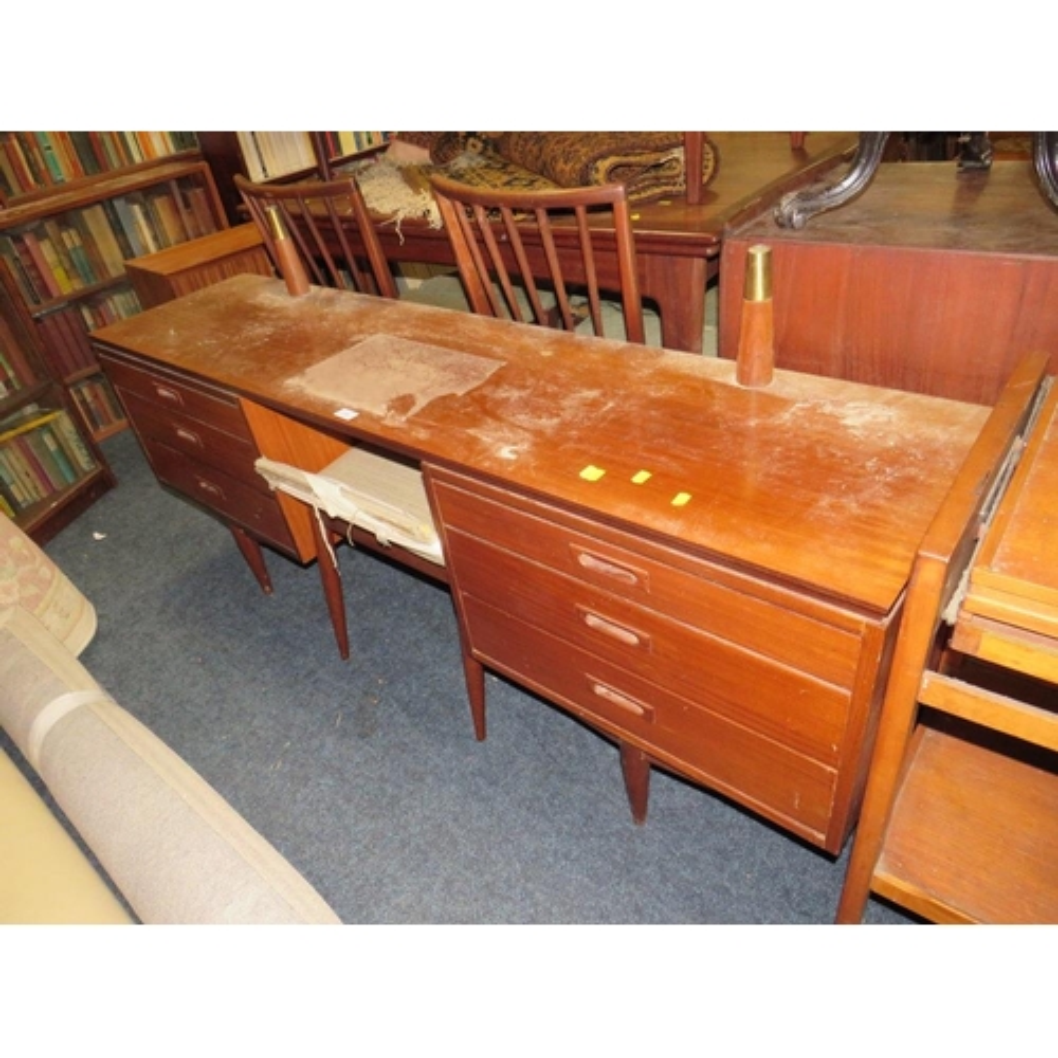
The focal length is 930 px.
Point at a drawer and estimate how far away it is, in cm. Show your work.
Position in the image: (657, 580)
Edges: (432, 483), (860, 657)
Span in pixels = sqrt((860 - 432)^2 + (657 - 483)^2) = 462 px
Real span ≈ 50.0 cm
Distance = focal length * real span / span in pixels = 930 * 50.0 / 462 = 100.6 cm
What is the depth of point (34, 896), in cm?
97.6
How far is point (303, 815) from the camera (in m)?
1.515
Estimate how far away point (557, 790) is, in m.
1.497
